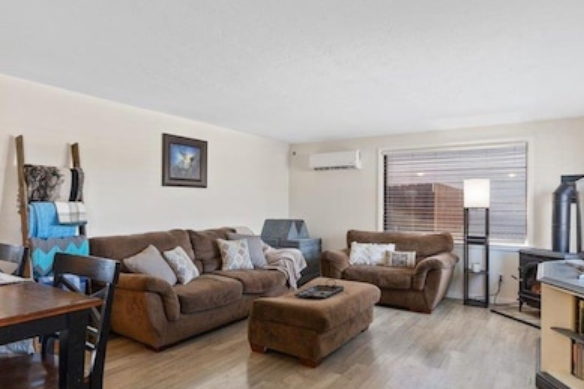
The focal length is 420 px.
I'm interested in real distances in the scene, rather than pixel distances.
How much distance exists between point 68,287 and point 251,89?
2524 millimetres

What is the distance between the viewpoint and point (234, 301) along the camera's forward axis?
4.04m

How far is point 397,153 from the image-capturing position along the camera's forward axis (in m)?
6.24

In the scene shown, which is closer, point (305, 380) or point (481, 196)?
point (305, 380)

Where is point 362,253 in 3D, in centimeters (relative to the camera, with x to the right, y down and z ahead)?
(91, 79, 560)

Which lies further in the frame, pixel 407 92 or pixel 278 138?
pixel 278 138

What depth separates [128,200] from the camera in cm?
433

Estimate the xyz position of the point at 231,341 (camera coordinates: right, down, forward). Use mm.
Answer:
(-549, 1321, 3609)

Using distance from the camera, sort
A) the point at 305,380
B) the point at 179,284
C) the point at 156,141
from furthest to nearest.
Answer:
the point at 156,141, the point at 179,284, the point at 305,380

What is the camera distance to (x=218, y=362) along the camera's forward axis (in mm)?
3096

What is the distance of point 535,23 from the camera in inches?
103

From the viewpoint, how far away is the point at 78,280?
11.2 ft

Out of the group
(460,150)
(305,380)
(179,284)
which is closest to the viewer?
(305,380)

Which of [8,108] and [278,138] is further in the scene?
[278,138]

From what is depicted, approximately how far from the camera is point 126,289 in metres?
3.39

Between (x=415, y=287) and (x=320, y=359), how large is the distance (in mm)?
2048

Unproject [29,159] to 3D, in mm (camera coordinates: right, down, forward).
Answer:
(-2304, -299, 3446)

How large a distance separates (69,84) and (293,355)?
3.02m

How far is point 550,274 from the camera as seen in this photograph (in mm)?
3119

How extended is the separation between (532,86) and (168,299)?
143 inches

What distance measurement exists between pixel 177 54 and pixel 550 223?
15.1ft

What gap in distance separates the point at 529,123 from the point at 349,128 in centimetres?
211

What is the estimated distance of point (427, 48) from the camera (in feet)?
9.74
